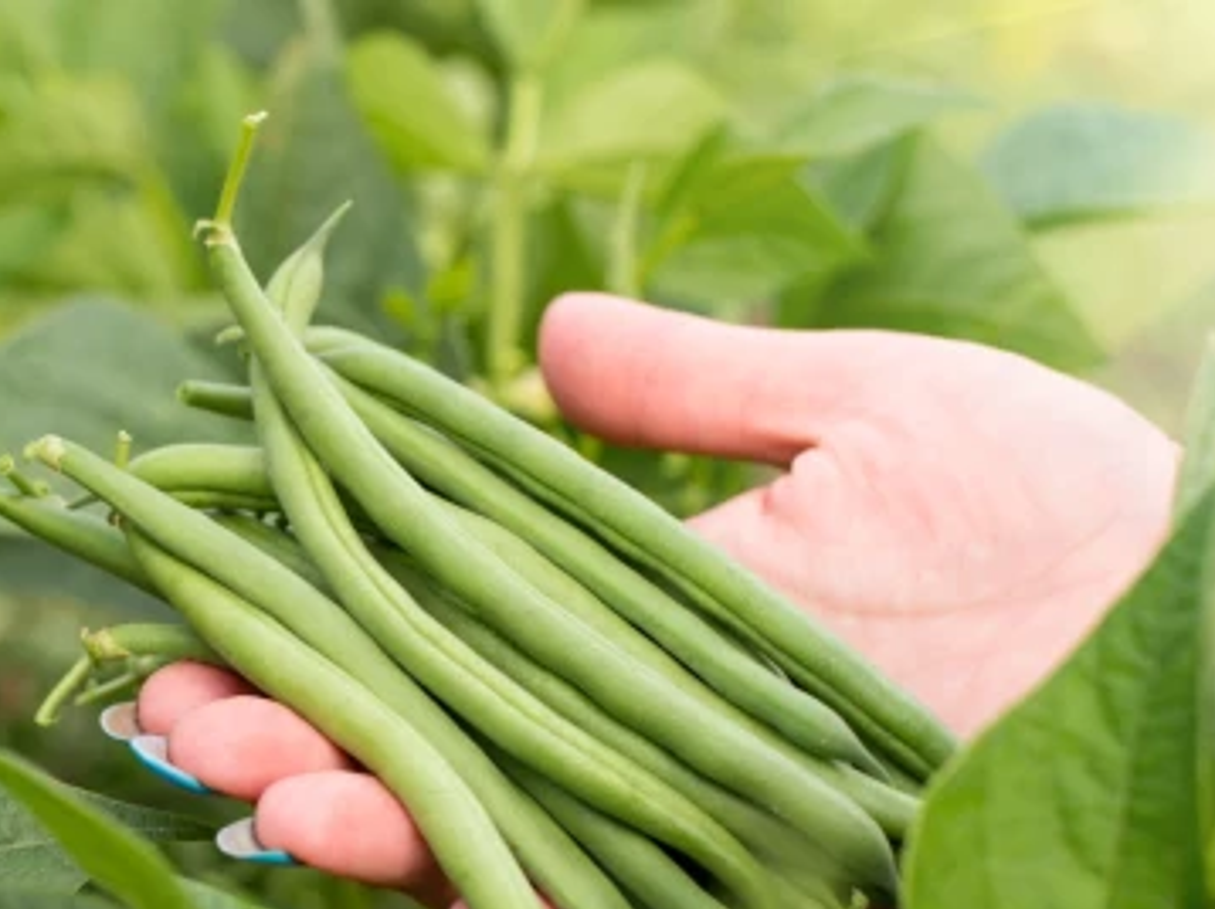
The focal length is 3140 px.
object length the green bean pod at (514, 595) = 144 mm
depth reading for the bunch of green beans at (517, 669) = 489 mm
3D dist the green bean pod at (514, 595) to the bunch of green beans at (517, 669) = 14 mm
